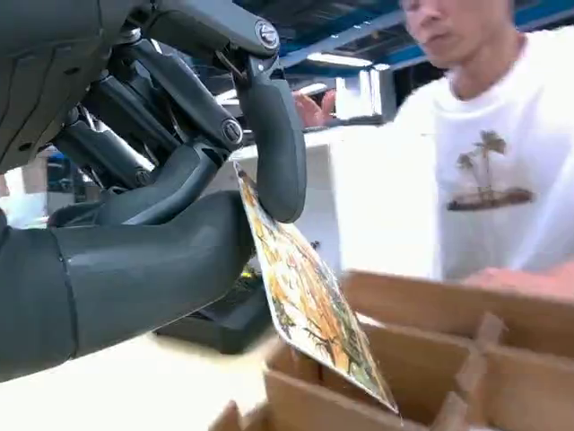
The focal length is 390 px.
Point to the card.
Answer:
(309, 297)

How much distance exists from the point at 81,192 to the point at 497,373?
1.083 m

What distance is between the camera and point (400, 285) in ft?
0.763

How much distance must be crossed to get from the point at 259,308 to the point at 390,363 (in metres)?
0.273

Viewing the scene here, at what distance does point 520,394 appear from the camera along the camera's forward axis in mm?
176

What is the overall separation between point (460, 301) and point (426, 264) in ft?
1.106

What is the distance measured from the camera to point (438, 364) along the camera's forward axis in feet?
0.648

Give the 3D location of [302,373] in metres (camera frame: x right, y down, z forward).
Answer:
(0.009, 0.095, 0.235)

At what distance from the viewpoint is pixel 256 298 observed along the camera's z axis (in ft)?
1.612

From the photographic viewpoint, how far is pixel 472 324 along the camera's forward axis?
0.688 ft

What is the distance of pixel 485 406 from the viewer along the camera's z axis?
0.594 ft

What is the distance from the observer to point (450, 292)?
215 mm

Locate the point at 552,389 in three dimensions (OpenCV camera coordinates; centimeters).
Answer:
(10.8, 7.1, 16.8)

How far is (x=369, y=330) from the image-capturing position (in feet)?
0.721
